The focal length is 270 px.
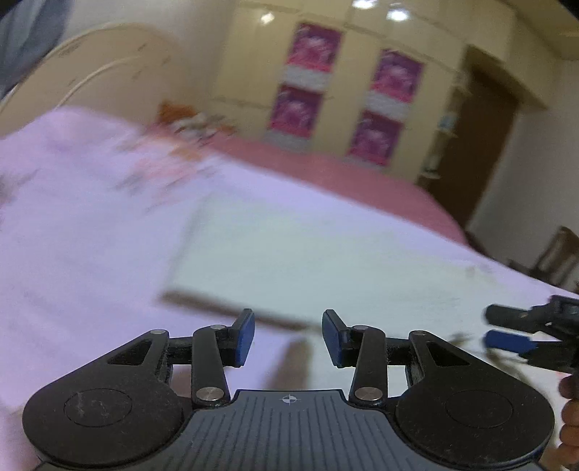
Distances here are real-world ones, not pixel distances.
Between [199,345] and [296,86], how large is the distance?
92.21 inches

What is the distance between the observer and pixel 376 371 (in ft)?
0.235

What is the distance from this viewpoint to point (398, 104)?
1.934m

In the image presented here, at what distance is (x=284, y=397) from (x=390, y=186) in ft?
5.679

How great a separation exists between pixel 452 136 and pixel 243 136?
7.222ft

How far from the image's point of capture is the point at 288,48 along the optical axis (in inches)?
69.64

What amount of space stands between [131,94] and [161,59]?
0.994ft

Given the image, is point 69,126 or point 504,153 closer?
point 69,126

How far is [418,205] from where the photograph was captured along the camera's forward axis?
143.7 cm

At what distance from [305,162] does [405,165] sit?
1.240m

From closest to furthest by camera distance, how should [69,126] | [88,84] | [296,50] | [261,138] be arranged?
[69,126]
[88,84]
[296,50]
[261,138]

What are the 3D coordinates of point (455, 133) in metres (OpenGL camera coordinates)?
(1.824, 1.284, -2.320)

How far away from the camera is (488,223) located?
265.3 centimetres

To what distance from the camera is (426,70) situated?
170.1 cm

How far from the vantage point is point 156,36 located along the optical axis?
37.16 inches

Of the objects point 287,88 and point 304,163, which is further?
point 287,88

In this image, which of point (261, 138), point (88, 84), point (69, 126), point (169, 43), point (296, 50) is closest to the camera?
point (69, 126)

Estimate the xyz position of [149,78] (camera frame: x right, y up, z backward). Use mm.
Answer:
(-723, 915, -1086)

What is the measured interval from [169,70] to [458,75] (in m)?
2.651

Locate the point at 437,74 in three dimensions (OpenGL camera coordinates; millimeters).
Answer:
(1301, 1527, -1703)

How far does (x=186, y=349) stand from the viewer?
88 millimetres

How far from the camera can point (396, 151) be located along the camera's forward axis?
217.7 centimetres
